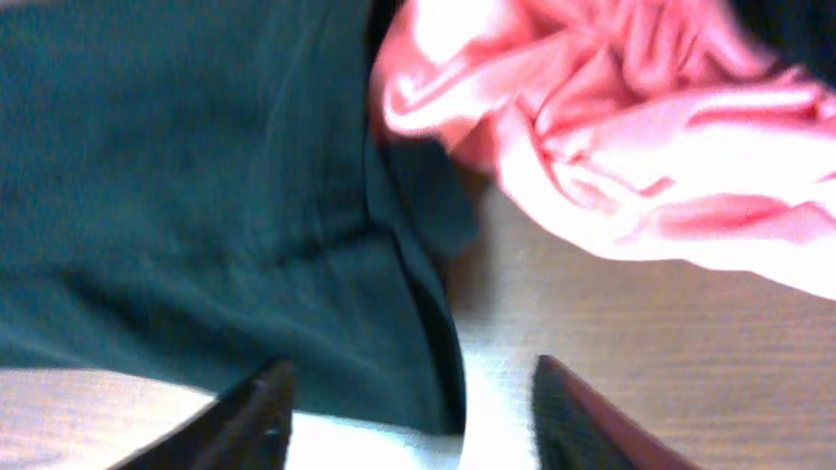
offset to the garment located at (x=643, y=125), gripper frame (inches; count right and up and forward as positive) ... [2.6, 1.9, 2.1]
the dark cloth located at (x=222, y=235) offset from gripper (L/R) (inches; positive means right) ... -3.2
camera-to-dark cloth located at (x=222, y=235) distance (inches) ... 7.1
